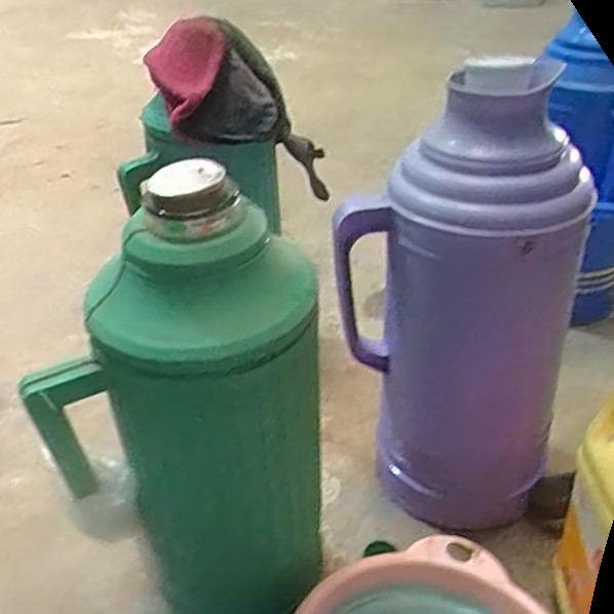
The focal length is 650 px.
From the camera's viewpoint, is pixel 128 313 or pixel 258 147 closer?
pixel 128 313

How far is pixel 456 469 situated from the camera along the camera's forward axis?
1.853ft

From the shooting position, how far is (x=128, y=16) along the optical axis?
95.71 inches

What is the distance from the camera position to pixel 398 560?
1.532 ft

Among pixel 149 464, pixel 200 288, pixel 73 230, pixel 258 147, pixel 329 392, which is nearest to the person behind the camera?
pixel 200 288

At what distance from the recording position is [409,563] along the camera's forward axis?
46.6 cm

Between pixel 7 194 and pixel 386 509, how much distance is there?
94.0cm

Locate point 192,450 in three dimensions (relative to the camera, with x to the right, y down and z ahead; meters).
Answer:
(-0.067, 0.083, 0.381)

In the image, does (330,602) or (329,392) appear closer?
(330,602)

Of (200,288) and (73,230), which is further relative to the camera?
(73,230)

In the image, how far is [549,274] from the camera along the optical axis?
451 mm

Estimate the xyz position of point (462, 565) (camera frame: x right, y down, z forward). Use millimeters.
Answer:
(111, 184, 467)

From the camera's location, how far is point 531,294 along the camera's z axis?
464mm

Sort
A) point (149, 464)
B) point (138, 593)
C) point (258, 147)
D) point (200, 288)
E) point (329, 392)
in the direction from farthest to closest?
point (329, 392) > point (258, 147) > point (138, 593) > point (149, 464) > point (200, 288)

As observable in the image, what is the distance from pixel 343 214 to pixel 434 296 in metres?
0.091

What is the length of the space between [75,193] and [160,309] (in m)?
0.950

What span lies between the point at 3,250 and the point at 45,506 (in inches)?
23.51

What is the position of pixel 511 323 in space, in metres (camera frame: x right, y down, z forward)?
(0.153, 0.013, 0.488)

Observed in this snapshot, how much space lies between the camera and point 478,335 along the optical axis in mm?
502

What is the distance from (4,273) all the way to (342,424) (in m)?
0.619

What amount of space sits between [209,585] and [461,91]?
372 millimetres

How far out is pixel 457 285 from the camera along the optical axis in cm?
46.9

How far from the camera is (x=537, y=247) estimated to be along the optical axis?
0.428m
